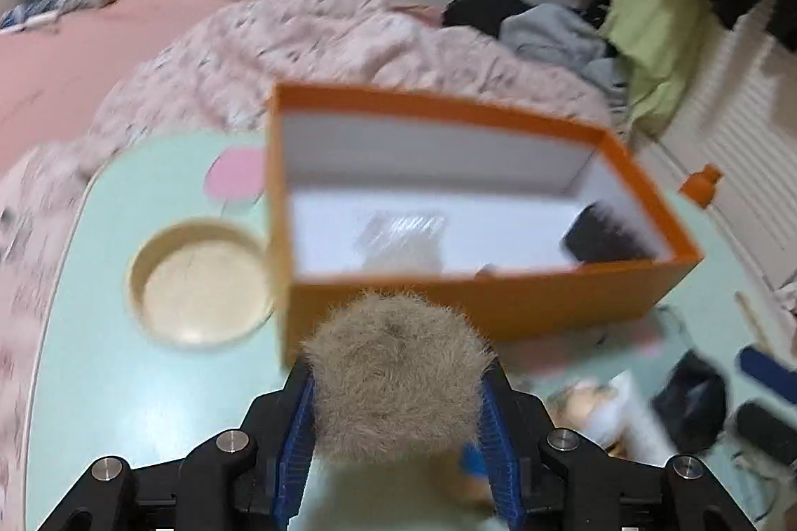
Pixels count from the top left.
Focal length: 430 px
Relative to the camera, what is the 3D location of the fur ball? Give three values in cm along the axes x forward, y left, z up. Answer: (9.6, -0.1, -2.6)
